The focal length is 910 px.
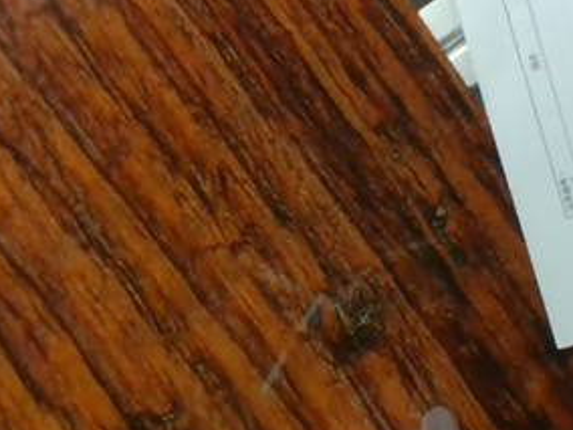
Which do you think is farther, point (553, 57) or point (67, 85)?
point (67, 85)

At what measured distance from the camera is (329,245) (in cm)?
30.7

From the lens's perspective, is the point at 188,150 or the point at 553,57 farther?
the point at 188,150

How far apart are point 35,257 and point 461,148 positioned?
0.150 m

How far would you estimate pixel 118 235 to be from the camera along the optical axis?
0.318 meters

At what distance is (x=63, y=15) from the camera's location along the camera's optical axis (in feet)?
1.049

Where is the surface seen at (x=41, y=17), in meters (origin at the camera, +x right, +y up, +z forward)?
(-0.082, 0.066, 0.321)

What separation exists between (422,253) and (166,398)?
3.99 inches

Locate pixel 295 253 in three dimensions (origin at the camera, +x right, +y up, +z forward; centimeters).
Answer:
(0.3, -1.3, 30.9)

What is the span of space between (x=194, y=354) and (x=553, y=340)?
0.400 ft

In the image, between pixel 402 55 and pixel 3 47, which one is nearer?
pixel 402 55

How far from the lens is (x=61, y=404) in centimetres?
32.2

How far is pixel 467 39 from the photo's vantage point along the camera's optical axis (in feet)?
0.977

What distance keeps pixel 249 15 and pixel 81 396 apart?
142mm

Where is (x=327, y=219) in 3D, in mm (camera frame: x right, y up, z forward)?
(14, -1, 307)

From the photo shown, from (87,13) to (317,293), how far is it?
0.400 ft

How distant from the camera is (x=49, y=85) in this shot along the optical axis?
321 mm

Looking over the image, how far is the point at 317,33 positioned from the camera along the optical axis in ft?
1.006

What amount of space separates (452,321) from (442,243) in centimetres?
2.7

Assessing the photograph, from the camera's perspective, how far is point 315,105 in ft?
1.007

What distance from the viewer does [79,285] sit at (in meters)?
0.320
